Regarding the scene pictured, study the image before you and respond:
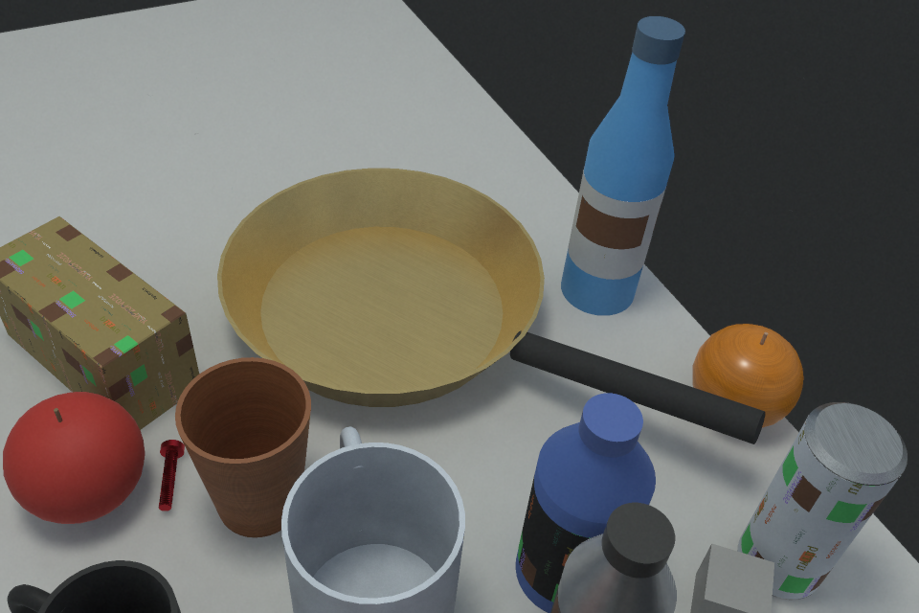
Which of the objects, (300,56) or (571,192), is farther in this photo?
(300,56)

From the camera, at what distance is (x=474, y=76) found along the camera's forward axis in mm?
2072

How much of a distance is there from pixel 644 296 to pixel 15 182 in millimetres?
544

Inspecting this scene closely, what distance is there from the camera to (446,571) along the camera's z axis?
0.437m

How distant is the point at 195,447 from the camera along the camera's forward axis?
48.7 cm

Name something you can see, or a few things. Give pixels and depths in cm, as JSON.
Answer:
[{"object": "bolt", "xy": [169, 471], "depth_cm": 57.4}, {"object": "mug", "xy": [373, 532], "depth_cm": 54.6}]

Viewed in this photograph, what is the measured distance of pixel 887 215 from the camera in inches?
71.17

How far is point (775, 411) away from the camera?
1.979ft

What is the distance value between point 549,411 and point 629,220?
147 millimetres

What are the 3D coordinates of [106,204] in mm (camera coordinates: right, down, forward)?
(-299, -87, 766)

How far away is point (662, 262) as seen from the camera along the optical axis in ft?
5.467

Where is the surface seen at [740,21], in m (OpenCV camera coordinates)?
(0.728, -0.737, 2.337)

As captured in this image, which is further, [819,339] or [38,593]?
[819,339]

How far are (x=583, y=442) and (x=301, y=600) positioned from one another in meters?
0.162

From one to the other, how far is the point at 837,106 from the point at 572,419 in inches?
68.12

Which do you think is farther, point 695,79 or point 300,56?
point 695,79

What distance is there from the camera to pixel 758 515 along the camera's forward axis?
1.758ft

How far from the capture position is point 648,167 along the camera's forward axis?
2.005 ft
